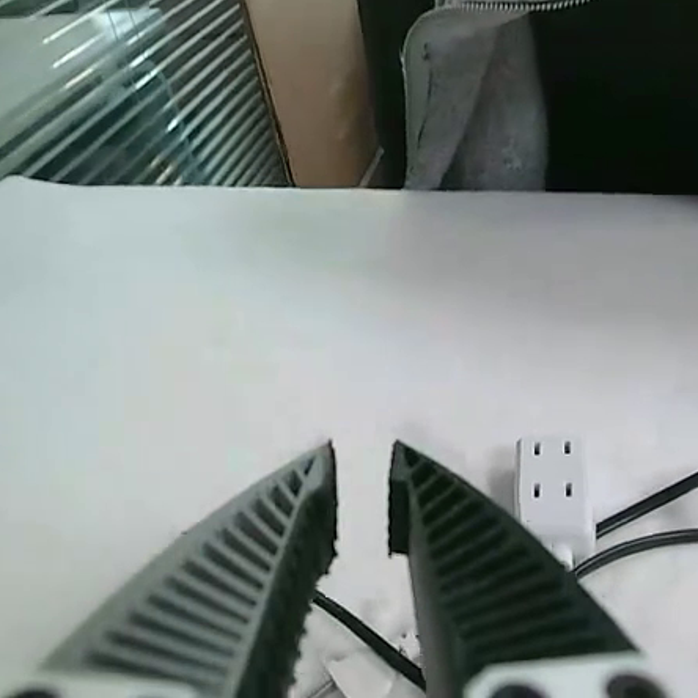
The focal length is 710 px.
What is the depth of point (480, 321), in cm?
39.4
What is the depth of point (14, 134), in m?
0.720
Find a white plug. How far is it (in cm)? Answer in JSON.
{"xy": [552, 489], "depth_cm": 28.2}
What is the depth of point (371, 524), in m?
0.297
